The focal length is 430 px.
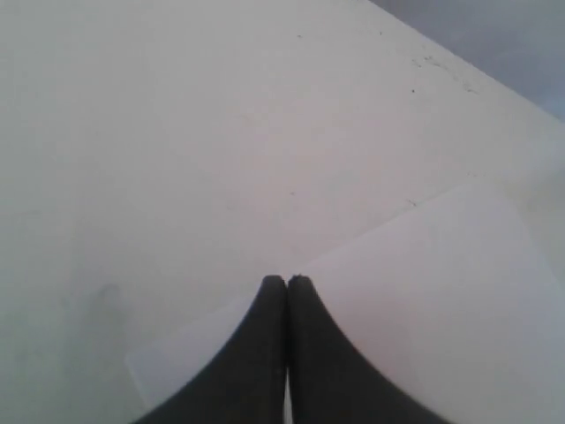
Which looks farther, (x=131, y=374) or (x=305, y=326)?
(x=131, y=374)

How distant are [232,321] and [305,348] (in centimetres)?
6.8

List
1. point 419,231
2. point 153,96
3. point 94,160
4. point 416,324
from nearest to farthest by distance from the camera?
point 94,160
point 153,96
point 416,324
point 419,231

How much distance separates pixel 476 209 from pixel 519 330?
0.249ft

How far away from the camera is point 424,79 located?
32.0cm

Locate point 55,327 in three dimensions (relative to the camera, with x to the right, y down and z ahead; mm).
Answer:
(-58, 35, 113)

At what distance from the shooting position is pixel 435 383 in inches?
7.54

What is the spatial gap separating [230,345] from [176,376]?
0.056 m

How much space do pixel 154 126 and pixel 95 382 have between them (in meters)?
0.085

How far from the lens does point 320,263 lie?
17.9 centimetres

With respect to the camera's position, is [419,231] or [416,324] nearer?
[416,324]

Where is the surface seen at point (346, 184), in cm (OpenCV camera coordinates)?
(3.2, -0.4, 21.2)

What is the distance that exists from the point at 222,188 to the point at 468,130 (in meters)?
0.237

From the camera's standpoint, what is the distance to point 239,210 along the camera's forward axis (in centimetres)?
16.5

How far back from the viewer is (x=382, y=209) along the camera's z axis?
222 mm

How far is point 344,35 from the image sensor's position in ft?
0.903

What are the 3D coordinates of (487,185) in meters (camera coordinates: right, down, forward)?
(0.146, -0.005, 0.310)

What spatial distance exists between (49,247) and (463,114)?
31.0 cm

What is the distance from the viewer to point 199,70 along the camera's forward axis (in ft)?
0.601

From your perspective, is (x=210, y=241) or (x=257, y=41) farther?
(x=257, y=41)

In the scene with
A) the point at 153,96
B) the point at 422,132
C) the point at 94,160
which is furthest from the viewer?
the point at 422,132

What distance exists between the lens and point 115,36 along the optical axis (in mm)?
163

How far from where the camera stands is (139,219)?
139mm
